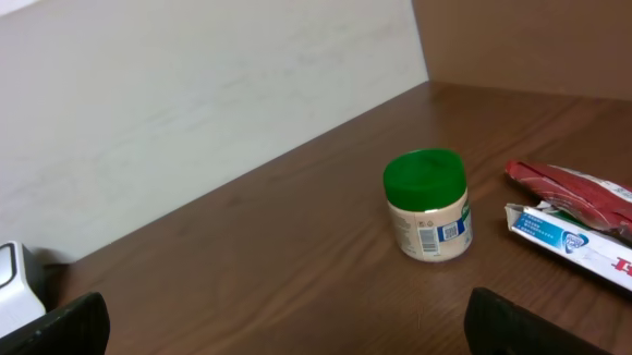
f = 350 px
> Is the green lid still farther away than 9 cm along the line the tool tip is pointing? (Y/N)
Y.
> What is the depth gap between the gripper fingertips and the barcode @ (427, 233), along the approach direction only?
Around 18.7 cm.
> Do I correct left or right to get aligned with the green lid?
Right.
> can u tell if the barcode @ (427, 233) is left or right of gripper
Right.
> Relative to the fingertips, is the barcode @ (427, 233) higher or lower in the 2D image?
Higher.
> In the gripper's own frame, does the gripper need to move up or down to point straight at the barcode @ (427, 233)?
Down.
